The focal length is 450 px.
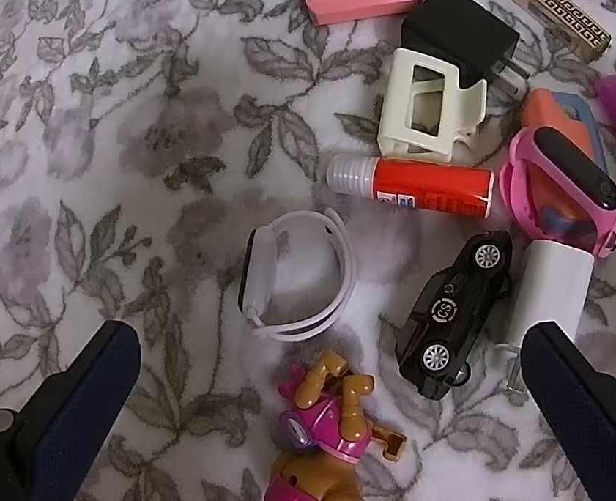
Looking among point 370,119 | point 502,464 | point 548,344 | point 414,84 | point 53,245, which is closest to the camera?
point 548,344

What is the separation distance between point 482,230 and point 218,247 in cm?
13.0

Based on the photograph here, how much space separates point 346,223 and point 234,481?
0.450 feet

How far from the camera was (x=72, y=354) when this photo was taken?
0.755ft

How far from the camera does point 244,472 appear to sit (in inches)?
7.67

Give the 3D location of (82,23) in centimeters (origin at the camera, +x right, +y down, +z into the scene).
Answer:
(-19.1, -18.1, 30.5)

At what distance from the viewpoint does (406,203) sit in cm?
20.1

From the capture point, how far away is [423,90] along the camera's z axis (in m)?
0.201

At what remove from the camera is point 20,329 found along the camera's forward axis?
24.2cm

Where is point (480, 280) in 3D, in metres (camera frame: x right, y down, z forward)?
(0.067, 0.013, 0.167)

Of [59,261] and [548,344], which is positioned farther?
[59,261]

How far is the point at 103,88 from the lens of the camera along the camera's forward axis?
0.277 meters

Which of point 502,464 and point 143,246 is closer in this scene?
point 502,464

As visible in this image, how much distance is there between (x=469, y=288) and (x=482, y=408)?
0.059 metres

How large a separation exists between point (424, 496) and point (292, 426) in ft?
0.227

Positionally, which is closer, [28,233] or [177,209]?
[177,209]

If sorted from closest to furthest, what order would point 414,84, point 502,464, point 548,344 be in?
point 548,344
point 502,464
point 414,84

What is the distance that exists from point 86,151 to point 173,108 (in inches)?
2.64

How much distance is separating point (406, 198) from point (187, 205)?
0.117 meters

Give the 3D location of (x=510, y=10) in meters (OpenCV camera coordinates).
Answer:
(0.125, -0.145, 0.227)

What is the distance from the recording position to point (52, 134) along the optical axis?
0.277 meters

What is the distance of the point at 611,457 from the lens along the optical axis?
63mm

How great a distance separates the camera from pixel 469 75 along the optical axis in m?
0.203
